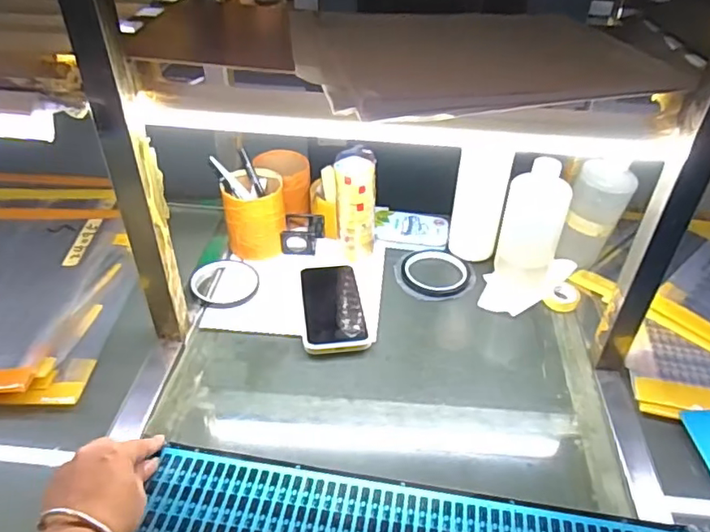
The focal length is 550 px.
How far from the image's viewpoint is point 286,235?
0.772 m

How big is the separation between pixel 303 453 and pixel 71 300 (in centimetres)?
36.0

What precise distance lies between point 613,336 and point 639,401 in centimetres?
7.5

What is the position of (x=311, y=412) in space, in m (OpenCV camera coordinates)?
(-0.045, 0.154, 0.578)

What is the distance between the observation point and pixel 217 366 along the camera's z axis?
0.628 m

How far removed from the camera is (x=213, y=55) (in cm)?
69.0

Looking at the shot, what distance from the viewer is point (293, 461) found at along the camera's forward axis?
526mm

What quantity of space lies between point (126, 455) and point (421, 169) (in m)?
0.569

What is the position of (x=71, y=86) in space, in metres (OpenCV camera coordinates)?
(-0.236, -0.149, 0.473)

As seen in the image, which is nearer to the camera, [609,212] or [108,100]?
[108,100]

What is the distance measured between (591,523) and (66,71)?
0.596 m

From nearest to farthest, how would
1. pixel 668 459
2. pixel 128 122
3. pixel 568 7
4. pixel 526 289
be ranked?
pixel 128 122
pixel 668 459
pixel 526 289
pixel 568 7

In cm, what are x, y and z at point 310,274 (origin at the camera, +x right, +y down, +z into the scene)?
(-5.8, 1.2, 73.2)

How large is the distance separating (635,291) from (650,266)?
3.6cm

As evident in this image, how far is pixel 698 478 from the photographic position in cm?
52.2

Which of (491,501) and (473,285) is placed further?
(473,285)

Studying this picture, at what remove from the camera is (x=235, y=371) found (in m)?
0.625

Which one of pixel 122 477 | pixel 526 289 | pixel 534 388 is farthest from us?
pixel 526 289

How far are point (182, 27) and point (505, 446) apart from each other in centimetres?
57.4

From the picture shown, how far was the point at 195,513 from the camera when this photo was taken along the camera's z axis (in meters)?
0.487

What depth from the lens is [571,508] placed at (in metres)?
0.494

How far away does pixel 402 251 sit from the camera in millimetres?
791

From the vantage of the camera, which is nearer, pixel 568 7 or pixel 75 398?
pixel 75 398
